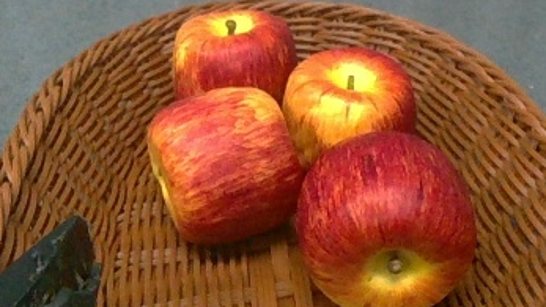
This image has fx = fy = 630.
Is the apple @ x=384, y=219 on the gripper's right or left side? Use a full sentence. To reach the apple @ x=384, y=219, the hand has to go right.
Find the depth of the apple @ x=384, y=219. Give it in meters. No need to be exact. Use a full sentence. The estimated depth of the apple @ x=384, y=219 from the camera is 0.22 m.
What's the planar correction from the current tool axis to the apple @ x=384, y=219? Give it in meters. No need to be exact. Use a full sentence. To center the apple @ x=384, y=219 on the tool axis, the gripper moves 0.03 m right and 0.08 m down.
